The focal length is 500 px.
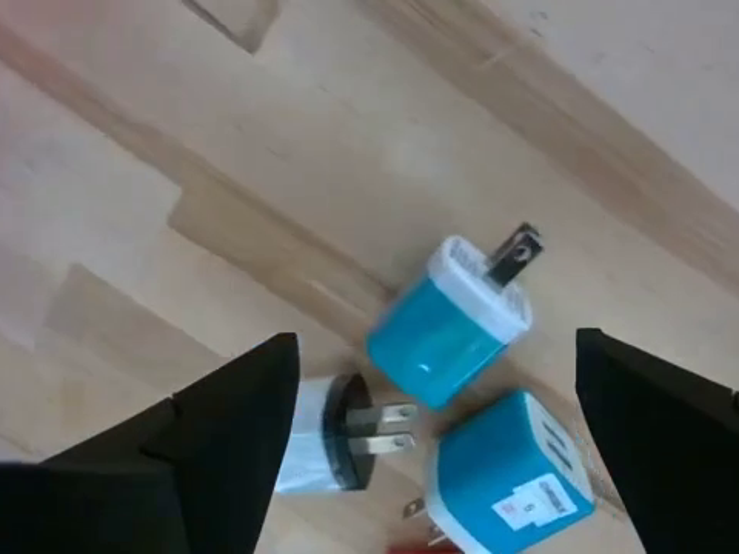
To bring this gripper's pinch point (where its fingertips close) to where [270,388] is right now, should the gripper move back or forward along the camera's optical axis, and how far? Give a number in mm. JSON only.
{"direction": "back", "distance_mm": 20}

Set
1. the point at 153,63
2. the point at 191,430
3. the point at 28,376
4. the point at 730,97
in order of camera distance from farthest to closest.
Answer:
1. the point at 28,376
2. the point at 153,63
3. the point at 730,97
4. the point at 191,430

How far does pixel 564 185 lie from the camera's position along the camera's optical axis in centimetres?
13.0

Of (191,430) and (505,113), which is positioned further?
(505,113)

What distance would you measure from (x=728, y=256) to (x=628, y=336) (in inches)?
1.34

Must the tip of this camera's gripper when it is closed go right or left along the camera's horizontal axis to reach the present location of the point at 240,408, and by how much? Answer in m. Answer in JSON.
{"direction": "left", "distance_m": 0.037}

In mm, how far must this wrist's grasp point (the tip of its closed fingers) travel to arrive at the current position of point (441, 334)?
13

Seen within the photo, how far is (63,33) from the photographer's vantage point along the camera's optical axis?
13.9 cm

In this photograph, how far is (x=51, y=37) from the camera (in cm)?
14.1

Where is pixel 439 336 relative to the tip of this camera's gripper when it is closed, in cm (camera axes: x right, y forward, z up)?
(-0.1, 1.2, 0.3)

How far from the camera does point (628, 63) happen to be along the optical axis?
11.7 centimetres

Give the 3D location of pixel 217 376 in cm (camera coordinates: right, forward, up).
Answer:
(-2.5, 8.5, -1.6)

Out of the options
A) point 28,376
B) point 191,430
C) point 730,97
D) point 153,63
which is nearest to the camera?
point 191,430

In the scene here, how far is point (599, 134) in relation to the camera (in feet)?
0.406

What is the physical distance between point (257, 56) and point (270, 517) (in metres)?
0.163

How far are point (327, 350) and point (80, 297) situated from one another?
0.084 meters

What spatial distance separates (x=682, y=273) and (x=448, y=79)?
0.083 meters

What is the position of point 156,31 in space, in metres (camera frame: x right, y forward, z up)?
(-0.056, 0.135, 0.065)

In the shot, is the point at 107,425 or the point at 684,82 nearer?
the point at 684,82

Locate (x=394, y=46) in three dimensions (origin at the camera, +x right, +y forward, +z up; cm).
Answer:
(0.7, 12.5, 5.8)

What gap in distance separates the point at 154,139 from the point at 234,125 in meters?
0.025

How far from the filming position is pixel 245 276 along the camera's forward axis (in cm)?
15.8

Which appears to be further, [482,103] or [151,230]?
[151,230]

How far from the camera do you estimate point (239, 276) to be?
0.519 feet

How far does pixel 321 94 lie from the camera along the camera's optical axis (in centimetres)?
13.3

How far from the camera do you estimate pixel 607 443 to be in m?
0.091

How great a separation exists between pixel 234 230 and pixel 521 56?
93 millimetres
